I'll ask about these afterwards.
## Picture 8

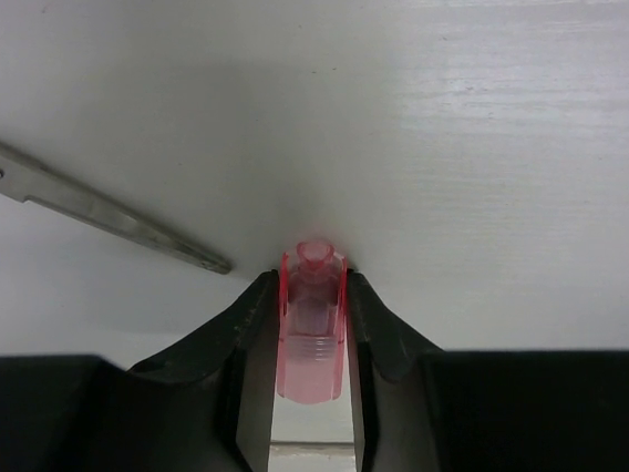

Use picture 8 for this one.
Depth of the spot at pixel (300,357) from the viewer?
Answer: 15.4 cm
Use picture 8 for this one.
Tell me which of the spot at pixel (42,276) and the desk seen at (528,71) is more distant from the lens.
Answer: the spot at pixel (42,276)
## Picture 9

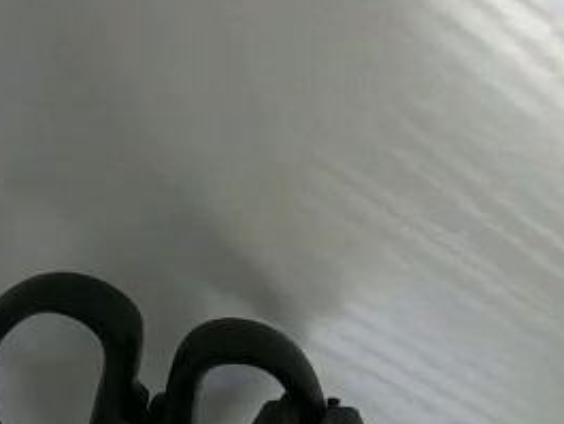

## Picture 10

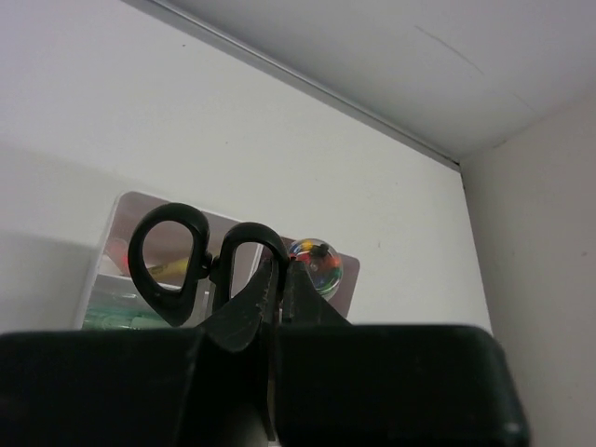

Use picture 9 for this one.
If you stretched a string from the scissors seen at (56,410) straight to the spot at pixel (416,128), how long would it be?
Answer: 9.0 cm
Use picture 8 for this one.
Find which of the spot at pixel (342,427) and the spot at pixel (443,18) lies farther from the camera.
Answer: the spot at pixel (342,427)
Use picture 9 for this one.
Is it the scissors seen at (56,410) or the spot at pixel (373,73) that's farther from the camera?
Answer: the scissors seen at (56,410)
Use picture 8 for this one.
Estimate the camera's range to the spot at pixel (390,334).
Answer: 8.8 cm
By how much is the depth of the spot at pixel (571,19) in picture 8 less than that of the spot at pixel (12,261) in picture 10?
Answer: 18.6 cm
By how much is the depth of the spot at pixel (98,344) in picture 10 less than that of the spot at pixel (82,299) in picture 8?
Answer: 13.2 cm
